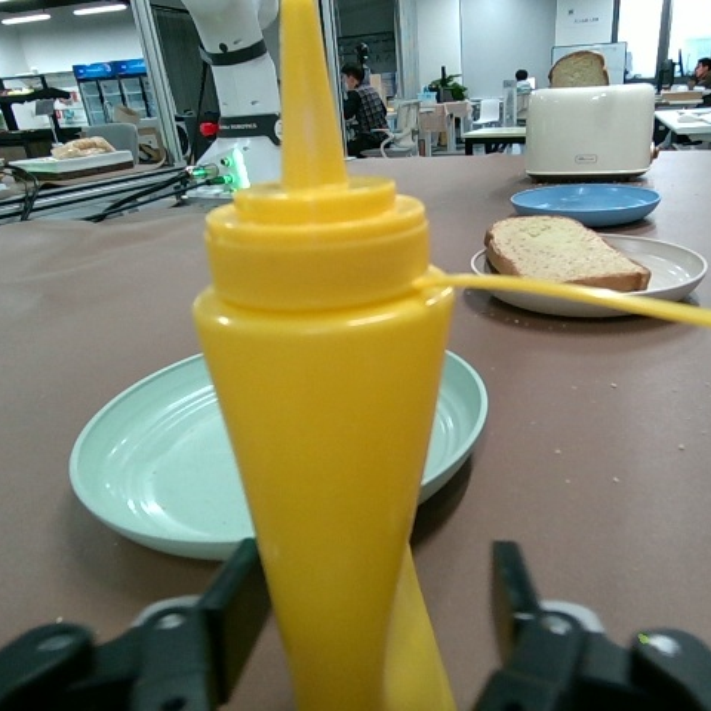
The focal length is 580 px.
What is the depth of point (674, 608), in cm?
19.7
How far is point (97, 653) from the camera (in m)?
0.11
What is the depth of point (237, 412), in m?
0.10
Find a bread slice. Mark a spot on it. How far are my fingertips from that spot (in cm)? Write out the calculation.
Where the fingertips would meet: pixel (383, 566), depth ≈ 16.4 cm
Bread slice: pixel (576, 67), depth ≈ 112.3 cm
Forward = object depth - fingertip depth = 112.3 - 16.4 = 95.9 cm
Right of the fingertips ≈ 31.7 cm
Down from the fingertips ≈ -63.3 cm
Total distance = √(forward² + right² + down²) = √(95.9² + 31.7² + (-63.3)²) = 119.2 cm
